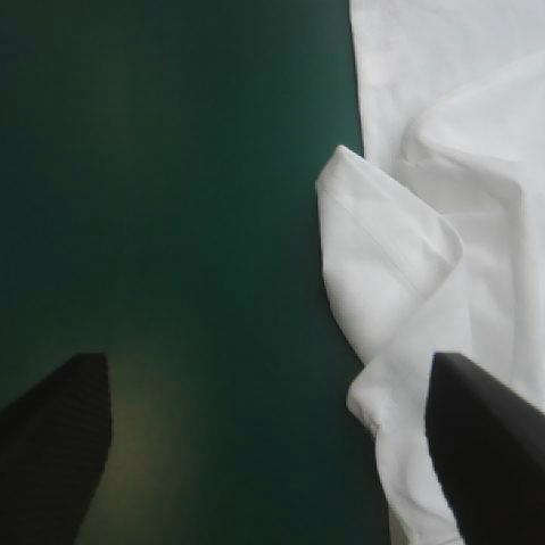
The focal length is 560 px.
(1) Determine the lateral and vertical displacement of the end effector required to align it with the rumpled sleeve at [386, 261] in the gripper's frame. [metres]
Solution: 0.062 metres to the right and 0.040 metres down
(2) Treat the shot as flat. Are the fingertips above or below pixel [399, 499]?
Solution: above
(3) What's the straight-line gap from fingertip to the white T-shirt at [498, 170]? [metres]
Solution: 0.222 metres
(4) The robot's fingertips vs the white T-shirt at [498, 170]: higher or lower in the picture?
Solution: lower
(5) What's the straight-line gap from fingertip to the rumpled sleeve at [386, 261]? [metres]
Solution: 0.185 metres
